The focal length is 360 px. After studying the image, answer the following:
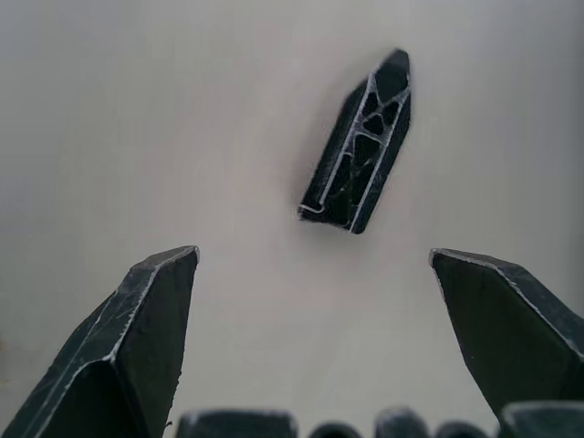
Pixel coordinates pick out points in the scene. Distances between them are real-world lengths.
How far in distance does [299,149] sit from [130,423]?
0.12m

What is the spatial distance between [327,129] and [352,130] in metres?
0.02

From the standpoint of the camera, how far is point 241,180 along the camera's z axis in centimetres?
16.5

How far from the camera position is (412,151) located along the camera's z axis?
15.1cm

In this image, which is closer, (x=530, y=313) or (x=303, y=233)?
(x=530, y=313)

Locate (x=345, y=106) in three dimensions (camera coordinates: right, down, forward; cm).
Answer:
(2.2, -4.8, 15.4)

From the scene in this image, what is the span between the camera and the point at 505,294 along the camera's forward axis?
0.234ft

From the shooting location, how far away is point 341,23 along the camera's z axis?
154mm

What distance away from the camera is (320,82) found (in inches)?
6.18

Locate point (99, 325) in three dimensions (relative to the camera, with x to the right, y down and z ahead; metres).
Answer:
(-0.034, 0.019, 0.062)

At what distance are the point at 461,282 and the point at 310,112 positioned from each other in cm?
9.9

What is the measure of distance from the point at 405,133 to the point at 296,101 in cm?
4.9

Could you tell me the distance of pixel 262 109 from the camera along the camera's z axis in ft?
0.53

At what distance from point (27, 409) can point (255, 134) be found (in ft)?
0.43

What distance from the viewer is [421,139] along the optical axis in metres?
0.15

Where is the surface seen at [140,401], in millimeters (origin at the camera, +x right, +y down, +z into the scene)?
(-27, 32, 63)

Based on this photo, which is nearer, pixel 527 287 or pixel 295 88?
pixel 527 287

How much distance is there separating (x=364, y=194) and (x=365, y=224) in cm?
1.5

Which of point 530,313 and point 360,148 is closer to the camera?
point 530,313

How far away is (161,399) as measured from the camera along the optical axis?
7.1cm

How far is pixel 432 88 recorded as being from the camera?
149 millimetres
